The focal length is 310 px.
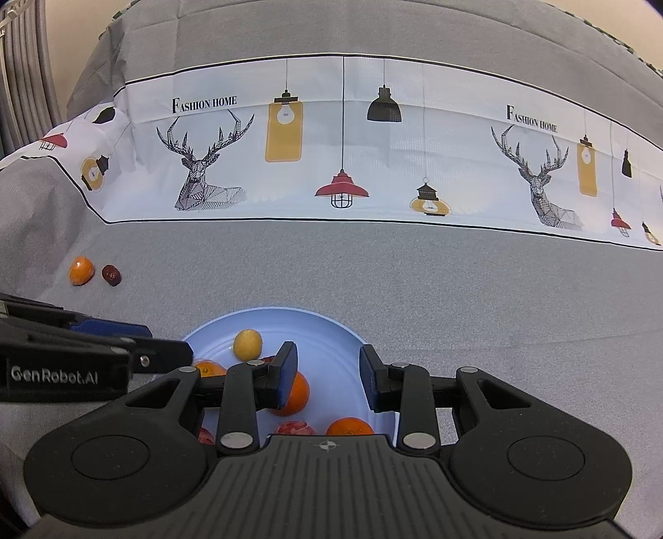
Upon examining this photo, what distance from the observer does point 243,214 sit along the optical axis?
44.7 centimetres

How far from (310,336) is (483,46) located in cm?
58.3

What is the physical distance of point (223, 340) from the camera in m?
0.273

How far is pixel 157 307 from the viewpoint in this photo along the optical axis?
0.314 metres

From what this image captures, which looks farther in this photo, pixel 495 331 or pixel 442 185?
pixel 442 185

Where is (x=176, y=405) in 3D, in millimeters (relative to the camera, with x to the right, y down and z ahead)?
(-39, 33, 68)

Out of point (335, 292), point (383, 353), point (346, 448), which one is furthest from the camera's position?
point (335, 292)

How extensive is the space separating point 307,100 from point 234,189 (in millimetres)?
198

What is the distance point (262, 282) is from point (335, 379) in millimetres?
148

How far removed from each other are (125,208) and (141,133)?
159 millimetres

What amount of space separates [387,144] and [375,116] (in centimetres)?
5.4

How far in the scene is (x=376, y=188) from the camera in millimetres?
474

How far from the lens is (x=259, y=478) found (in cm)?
4.5

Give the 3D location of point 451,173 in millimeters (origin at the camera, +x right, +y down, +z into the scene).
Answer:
(209, -178, 480)

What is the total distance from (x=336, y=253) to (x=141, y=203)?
0.372m

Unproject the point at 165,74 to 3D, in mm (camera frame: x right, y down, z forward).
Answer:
(-312, -387, 435)

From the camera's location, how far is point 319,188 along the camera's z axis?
18.67 inches

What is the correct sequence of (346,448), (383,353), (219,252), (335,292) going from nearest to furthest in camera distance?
(346,448), (383,353), (335,292), (219,252)

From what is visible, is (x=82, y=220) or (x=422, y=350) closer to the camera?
(x=422, y=350)

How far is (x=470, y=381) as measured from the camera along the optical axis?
0.270 ft

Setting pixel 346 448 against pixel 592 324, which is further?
pixel 592 324

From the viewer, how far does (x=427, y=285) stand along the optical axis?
1.127 ft

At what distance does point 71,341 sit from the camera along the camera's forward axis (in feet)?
0.264
